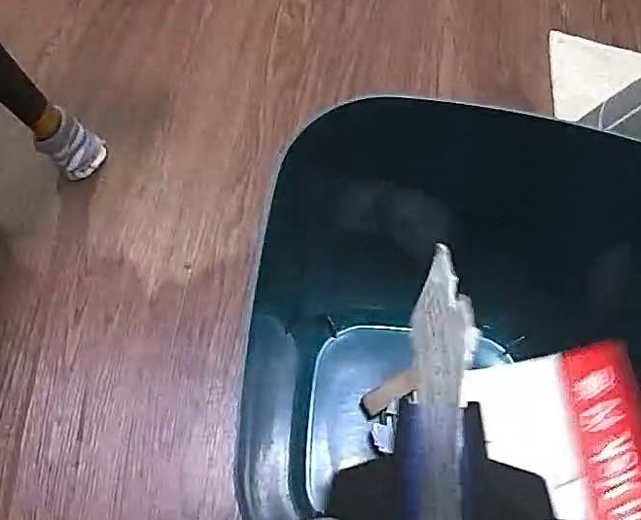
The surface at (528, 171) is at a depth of 30.3 cm.
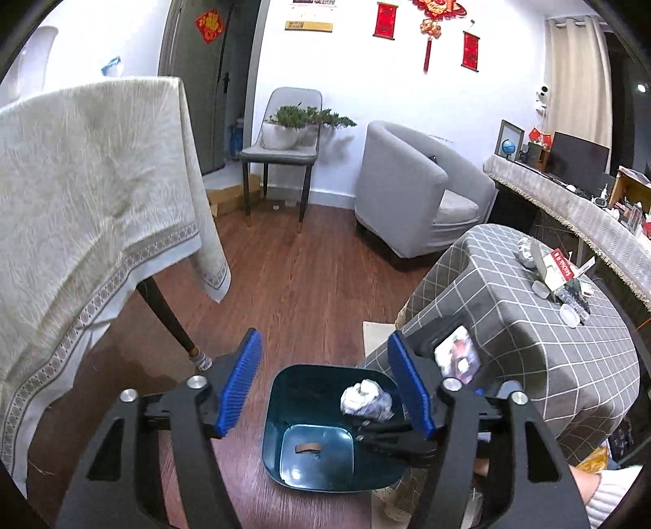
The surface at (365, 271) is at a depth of 116.5 cm.
